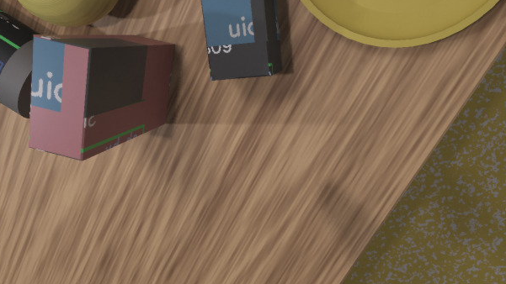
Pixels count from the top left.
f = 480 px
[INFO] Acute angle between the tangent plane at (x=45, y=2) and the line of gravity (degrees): 52
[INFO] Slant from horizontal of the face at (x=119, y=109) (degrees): 90
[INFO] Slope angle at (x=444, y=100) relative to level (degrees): 0
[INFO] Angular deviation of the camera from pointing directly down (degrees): 17
